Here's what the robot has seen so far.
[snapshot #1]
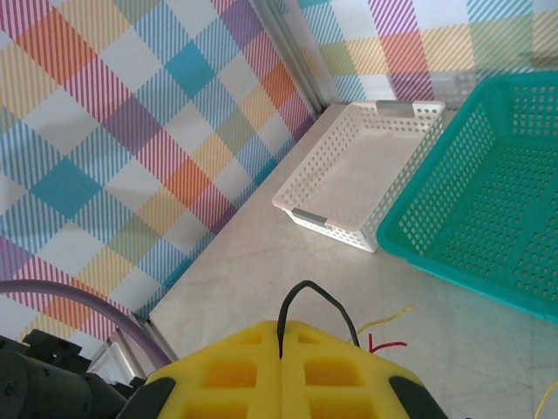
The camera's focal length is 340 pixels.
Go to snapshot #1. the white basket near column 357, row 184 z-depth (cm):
67.8
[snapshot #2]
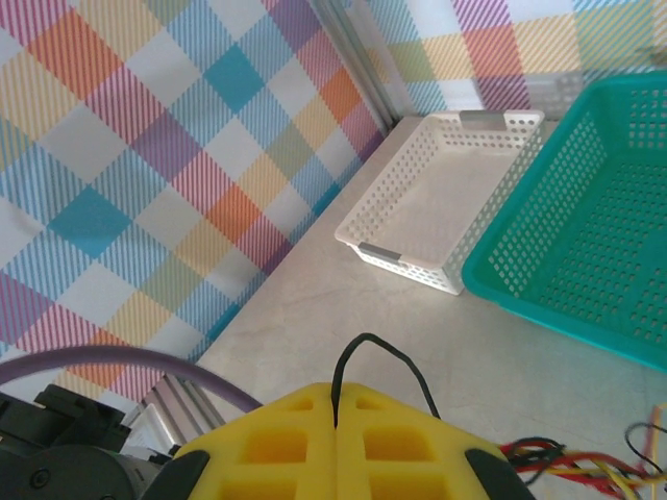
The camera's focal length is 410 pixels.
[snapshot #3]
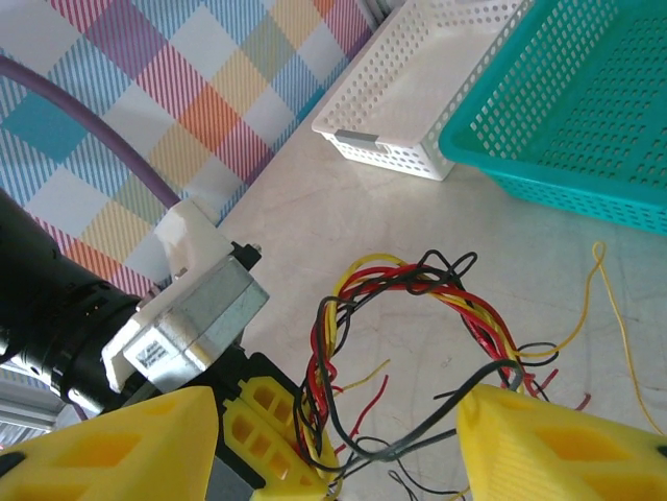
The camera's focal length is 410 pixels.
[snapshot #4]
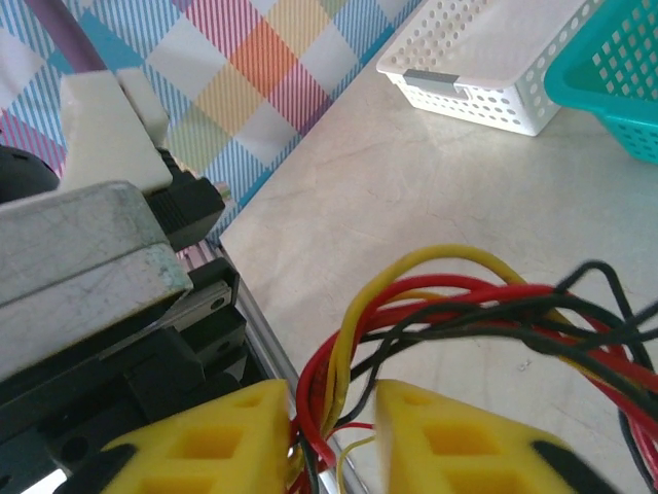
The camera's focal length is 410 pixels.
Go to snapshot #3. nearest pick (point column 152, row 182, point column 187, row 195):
point column 152, row 182
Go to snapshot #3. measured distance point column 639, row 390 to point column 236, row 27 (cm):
75.9
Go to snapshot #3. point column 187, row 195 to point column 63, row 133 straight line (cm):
21.8
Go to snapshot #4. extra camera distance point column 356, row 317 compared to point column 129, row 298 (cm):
2.3
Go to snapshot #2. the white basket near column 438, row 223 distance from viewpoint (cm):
65.8
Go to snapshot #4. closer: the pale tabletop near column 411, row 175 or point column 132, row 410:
point column 132, row 410
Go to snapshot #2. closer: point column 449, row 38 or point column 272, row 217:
point column 449, row 38
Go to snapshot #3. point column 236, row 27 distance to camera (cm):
71.8
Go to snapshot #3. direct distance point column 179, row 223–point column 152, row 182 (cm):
2.5
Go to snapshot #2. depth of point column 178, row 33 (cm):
65.5
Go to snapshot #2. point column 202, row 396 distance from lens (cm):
70.3
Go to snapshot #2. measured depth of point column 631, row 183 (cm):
52.1
